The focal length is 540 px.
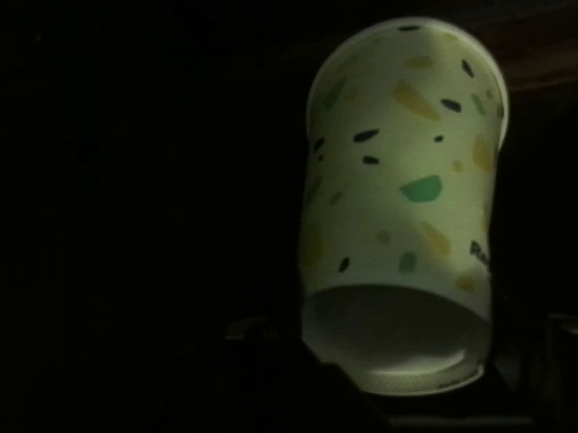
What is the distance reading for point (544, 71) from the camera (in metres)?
0.210

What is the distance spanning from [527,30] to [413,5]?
1.70 inches

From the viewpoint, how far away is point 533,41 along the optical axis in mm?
204

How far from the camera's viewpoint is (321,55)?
0.230 metres

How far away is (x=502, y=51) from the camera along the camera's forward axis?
20.9 centimetres

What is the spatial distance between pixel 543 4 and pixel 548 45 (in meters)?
0.015

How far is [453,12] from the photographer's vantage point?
0.207 metres

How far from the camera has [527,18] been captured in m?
0.200

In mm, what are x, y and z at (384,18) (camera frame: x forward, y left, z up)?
(214, -38, 77)

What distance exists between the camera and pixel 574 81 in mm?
210

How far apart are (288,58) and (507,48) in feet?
0.287

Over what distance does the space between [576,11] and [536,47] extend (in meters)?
0.017

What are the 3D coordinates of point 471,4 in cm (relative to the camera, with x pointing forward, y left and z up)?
(20.3, -6.8, 7.9)

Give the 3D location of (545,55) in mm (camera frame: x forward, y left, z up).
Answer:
(207, -97, 61)

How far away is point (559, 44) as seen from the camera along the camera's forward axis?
203 millimetres

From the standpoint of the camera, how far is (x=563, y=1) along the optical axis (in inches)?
7.62
